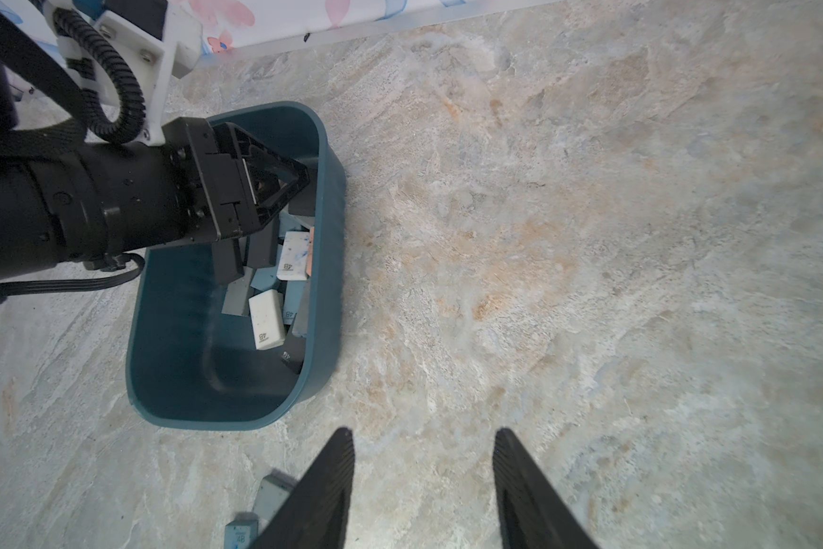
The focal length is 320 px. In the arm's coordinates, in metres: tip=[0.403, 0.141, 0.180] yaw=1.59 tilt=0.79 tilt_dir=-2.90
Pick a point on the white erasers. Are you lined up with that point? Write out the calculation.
White erasers: at (266, 320)
Spot straight below the gripper: (474, 401)
Error right in the picture ≈ -0.175 m
Error up in the picture ≈ 0.058 m
Picture right, in the arm's axes = (cos(yaw), sin(yaw)) = (cos(1.59), sin(1.59)) = (-0.019, 1.000)
Picture up, in the arm's axes = (-sin(yaw), cos(yaw)) = (-1.000, -0.019)
Move = error right × picture right + error up × picture up = -0.175 × (-0.019, 1.000) + 0.058 × (-1.000, -0.019) = (-0.055, -0.176) m
New position = tip + move = (0.403, 0.141) + (-0.055, -0.176) = (0.348, -0.035) m
Distance to move = √((-0.055)² + (-0.176)²) = 0.184 m
Lined up (within 0.02 m)? 0.184 ≥ 0.02, so no
